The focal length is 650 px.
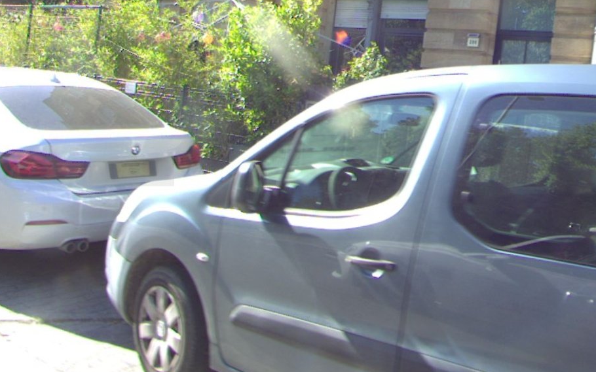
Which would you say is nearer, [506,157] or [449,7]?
[506,157]

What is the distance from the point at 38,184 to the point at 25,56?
35.1 feet

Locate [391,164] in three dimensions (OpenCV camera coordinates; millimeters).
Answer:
(627, -138, 4272)

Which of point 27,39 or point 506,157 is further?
point 27,39

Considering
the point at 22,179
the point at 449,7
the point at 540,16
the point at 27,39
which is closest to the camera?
the point at 22,179

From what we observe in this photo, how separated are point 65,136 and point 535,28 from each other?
315 inches

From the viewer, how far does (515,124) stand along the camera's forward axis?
2281 mm

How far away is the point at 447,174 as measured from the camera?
92.4 inches

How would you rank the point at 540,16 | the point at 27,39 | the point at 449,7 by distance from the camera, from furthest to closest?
1. the point at 27,39
2. the point at 449,7
3. the point at 540,16

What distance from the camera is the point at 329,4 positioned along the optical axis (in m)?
13.1

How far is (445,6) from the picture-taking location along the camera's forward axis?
11023 mm

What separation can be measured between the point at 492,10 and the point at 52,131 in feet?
25.7

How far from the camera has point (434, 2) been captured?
11.2 meters

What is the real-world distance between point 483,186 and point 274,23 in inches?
276

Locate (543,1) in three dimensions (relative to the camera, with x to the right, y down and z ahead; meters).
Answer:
(4.12, -2.99, 10.18)

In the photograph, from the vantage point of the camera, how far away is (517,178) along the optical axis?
2272 mm

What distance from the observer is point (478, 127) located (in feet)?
7.63

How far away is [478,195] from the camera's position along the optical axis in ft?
7.81

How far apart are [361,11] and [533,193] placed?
1096 centimetres

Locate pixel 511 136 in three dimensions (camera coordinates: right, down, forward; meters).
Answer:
(0.74, -0.16, 2.15)

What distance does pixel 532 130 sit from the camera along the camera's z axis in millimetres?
2042

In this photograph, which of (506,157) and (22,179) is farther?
(22,179)

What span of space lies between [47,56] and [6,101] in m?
9.35
